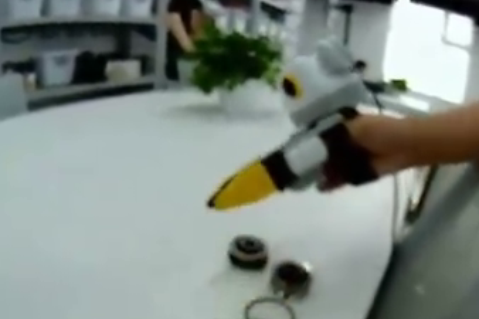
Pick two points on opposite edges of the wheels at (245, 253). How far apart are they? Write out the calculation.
Real span ≈ 3.9 cm
Endpoints: (228, 253), (267, 253)
Span in the image = 267 − 228 = 39 px
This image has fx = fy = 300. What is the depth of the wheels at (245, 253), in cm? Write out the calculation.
Depth = focal length × real span ÷ span in the image = 300 × 3.9 ÷ 39 = 30.0 cm
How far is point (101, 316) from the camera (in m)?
0.23
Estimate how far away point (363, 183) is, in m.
0.29
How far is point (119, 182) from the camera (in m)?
0.46
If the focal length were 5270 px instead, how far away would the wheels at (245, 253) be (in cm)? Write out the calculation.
Depth = focal length × real span ÷ span in the image = 5270 × 3.9 ÷ 39 = 527.0 cm
